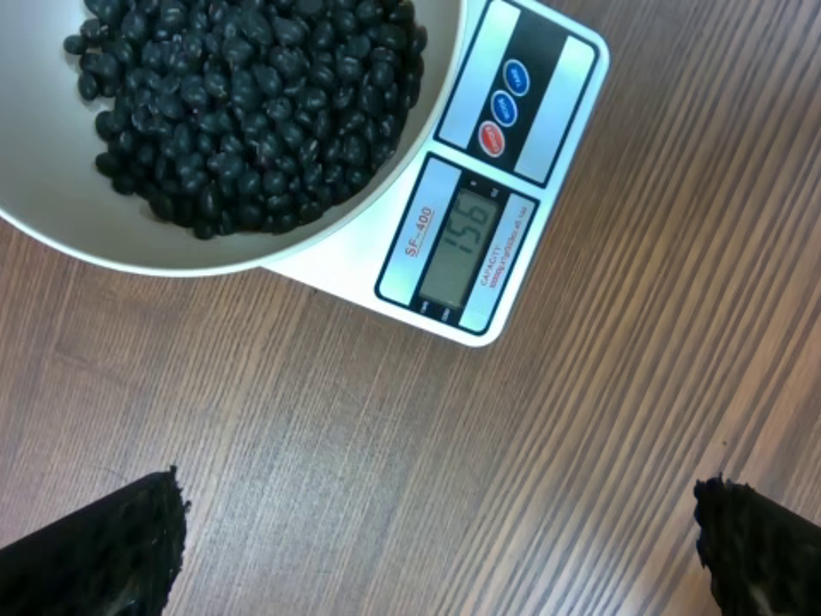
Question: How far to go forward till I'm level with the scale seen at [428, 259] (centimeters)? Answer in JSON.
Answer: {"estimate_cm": 16.5}

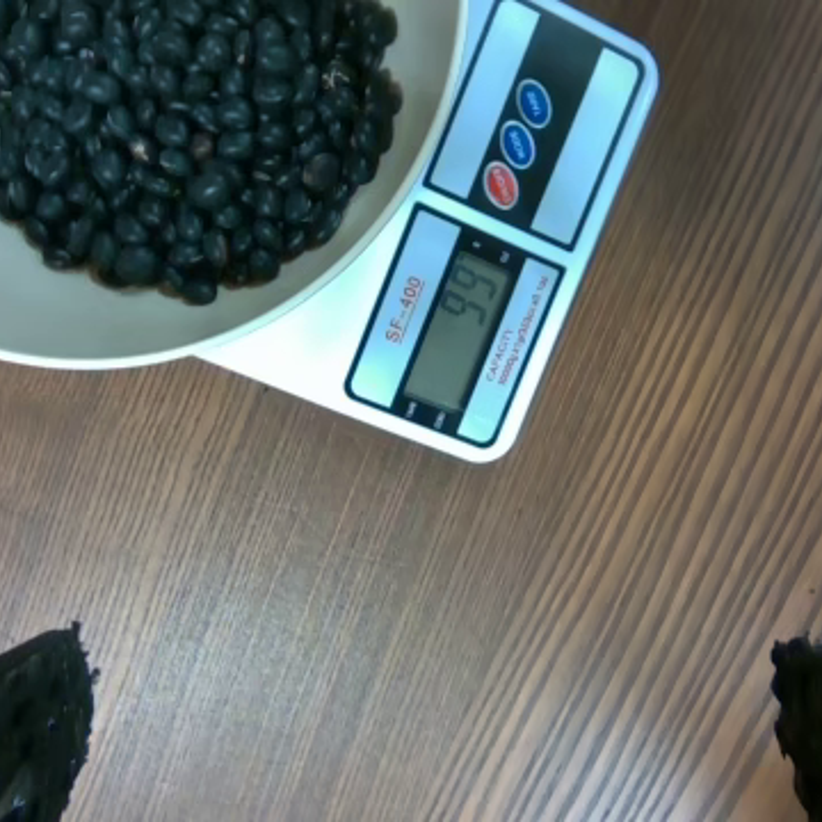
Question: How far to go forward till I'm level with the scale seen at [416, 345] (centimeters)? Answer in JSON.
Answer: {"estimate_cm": 16.5}

